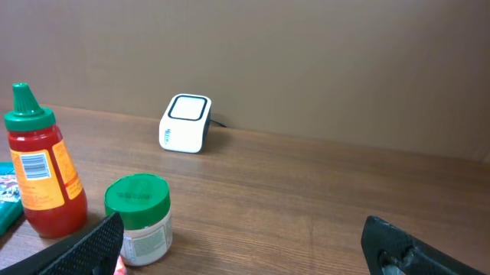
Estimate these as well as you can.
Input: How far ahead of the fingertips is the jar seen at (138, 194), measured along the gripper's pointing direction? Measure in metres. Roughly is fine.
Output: 0.14 metres
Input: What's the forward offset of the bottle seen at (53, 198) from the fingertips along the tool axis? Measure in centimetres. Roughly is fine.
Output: 15 centimetres
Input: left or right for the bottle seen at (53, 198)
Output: left
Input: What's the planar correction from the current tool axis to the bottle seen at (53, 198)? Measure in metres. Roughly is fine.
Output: 0.21 metres left, 0.10 metres down
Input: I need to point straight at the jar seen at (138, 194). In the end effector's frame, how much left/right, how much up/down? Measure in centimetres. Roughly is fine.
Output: 11 centimetres left, 9 centimetres down
